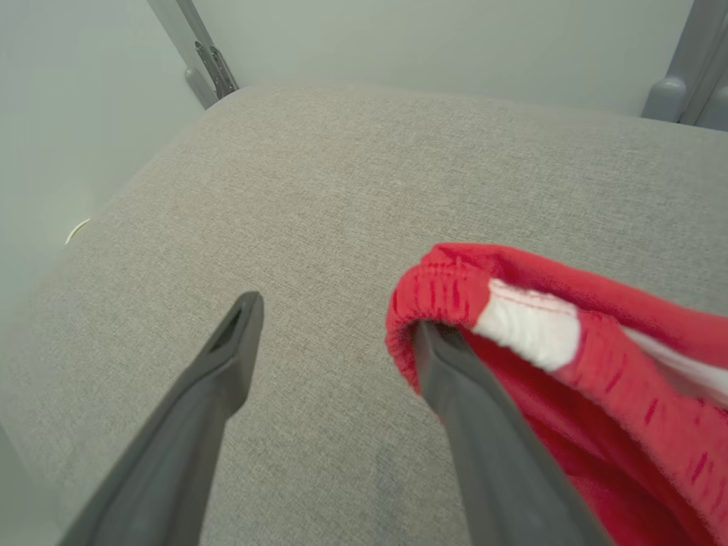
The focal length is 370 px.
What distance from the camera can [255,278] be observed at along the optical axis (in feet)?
0.941

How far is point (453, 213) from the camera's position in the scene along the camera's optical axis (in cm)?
27.8

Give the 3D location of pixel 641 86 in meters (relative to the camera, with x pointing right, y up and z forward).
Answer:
(0.372, 0.251, 0.532)

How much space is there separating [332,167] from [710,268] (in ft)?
0.869

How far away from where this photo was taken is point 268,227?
0.314m

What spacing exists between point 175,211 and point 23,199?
1.912 ft

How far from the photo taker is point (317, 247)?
0.948 ft

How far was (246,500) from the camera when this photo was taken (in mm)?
208

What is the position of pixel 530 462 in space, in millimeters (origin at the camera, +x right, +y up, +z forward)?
(27, -31, 65)

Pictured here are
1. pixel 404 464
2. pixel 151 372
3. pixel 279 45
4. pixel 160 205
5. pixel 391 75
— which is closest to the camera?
pixel 404 464

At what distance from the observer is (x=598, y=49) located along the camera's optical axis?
1.721 feet

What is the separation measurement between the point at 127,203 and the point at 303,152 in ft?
0.738

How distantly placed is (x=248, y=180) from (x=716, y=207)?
350 mm

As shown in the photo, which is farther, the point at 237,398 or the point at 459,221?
the point at 459,221

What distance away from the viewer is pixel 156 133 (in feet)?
2.827

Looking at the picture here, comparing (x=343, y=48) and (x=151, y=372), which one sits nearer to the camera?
(x=151, y=372)

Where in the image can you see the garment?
(631, 455)

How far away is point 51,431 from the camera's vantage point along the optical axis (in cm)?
27.5
